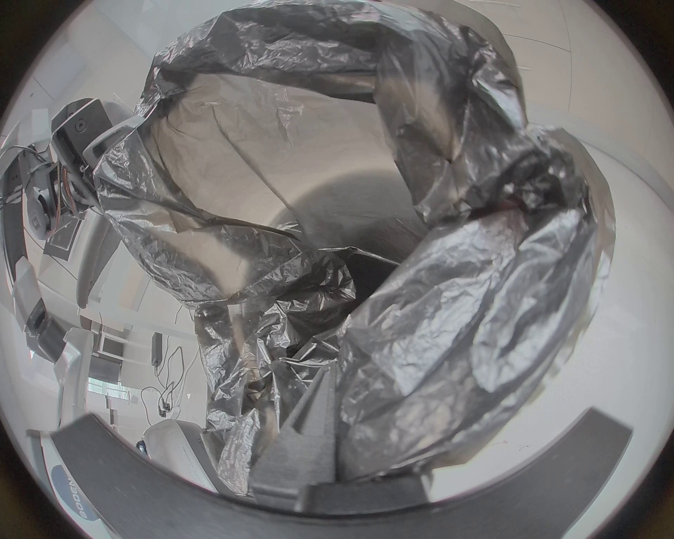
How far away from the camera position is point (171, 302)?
2.716 feet
